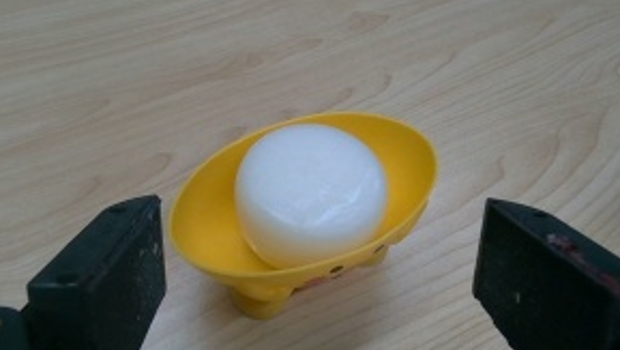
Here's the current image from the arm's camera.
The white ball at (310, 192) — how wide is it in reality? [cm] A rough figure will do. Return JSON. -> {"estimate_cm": 6}
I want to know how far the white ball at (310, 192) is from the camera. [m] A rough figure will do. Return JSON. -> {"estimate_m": 0.19}
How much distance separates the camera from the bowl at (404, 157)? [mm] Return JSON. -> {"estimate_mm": 225}
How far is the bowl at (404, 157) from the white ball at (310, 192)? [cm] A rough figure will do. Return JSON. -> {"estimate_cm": 6}
